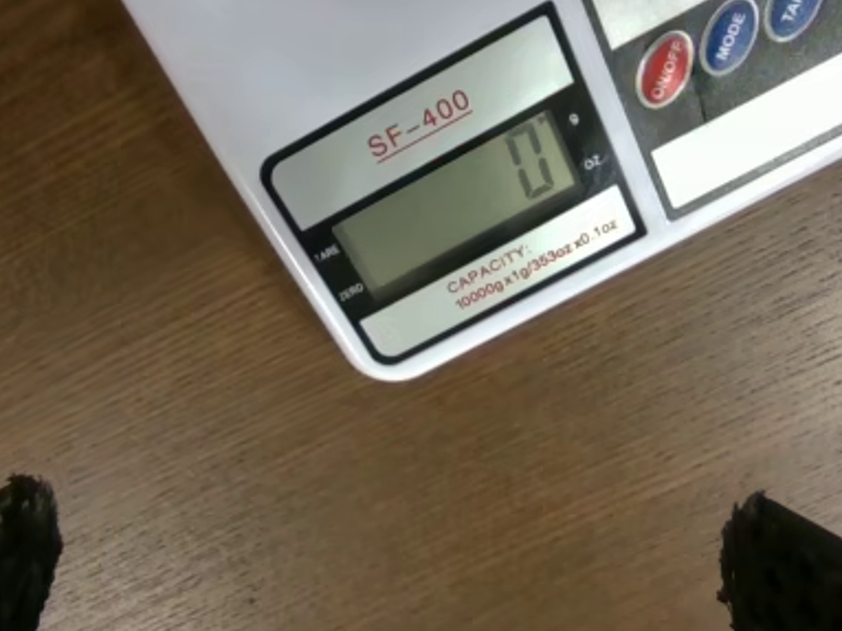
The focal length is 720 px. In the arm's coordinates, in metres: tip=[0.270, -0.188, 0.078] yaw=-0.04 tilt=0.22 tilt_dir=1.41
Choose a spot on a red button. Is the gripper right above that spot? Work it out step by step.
Red button: pixel (662, 71)
Where the gripper would land: (390, 349)
Error right in the image ≈ 0.056 m
Error up in the image ≈ 0.062 m
Image right, in the arm's axes = (cos(yaw), sin(yaw)) = (cos(-0.04), sin(-0.04)) = (0.999, -0.040)
Image up, in the arm's axes = (-sin(yaw), cos(yaw)) = (0.040, 0.999)
Move = error right × image right + error up × image up = 0.056 × (0.999, -0.040) + 0.062 × (0.040, 0.999) = (0.058, 0.060) m
New position = tip + move = (0.270, -0.188) + (0.058, 0.060) = (0.328, -0.128) m
Distance to move = √(0.058² + 0.060²) = 0.083 m
Lined up (within 0.02 m)? 0.083 ≥ 0.02, so no
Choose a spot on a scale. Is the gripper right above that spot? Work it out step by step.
Scale: pixel (506, 71)
Where the gripper would land: (390, 349)
Error right in the image ≈ 0.023 m
Error up in the image ≈ 0.062 m
Image right, in the arm's axes = (cos(yaw), sin(yaw)) = (cos(-0.04), sin(-0.04)) = (0.999, -0.040)
Image up, in the arm's axes = (-sin(yaw), cos(yaw)) = (0.040, 0.999)
Move = error right × image right + error up × image up = 0.023 × (0.999, -0.040) + 0.062 × (0.040, 0.999) = (0.025, 0.061) m
New position = tip + move = (0.270, -0.188) + (0.025, 0.061) = (0.295, -0.127) m
Distance to move = √(0.025² + 0.061²) = 0.066 m
Lined up (within 0.02 m)? 0.066 ≥ 0.02, so no
